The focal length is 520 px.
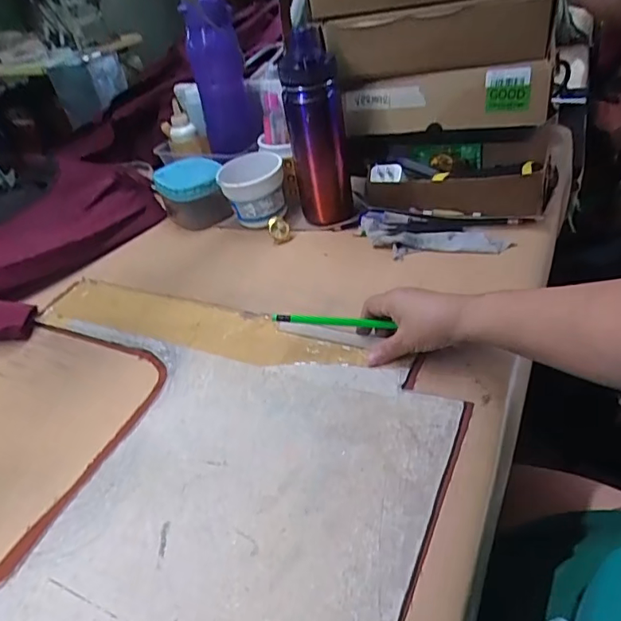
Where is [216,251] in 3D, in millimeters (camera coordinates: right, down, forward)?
(-131, -83, 732)

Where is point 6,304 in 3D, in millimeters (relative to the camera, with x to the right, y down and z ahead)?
(-357, -7, 613)

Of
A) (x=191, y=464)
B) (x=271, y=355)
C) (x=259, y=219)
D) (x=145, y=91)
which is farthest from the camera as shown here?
(x=145, y=91)

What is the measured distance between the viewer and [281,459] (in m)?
0.426

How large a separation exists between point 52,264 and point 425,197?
497 millimetres

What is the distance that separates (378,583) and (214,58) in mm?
676

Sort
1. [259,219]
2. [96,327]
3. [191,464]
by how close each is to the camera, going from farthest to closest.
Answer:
[259,219]
[96,327]
[191,464]

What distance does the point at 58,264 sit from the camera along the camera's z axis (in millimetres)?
698

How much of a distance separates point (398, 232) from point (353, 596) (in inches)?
16.91

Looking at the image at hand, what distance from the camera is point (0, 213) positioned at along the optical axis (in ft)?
2.702

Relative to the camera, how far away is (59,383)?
0.547 meters

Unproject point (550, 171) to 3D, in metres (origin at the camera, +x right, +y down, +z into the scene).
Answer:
(0.284, -0.164, 0.617)

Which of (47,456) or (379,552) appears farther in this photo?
(47,456)

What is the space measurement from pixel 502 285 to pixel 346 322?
0.217m

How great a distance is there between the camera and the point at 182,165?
2.611 feet

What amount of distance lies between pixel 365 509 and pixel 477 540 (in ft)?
0.256

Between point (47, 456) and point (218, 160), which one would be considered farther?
point (218, 160)

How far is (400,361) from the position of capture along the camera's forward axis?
487 millimetres

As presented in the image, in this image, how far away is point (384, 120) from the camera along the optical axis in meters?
0.676

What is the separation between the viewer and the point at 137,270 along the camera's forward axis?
709 millimetres

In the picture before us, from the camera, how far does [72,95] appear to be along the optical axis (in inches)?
50.36

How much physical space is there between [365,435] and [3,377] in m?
0.399

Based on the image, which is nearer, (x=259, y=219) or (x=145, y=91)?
(x=259, y=219)
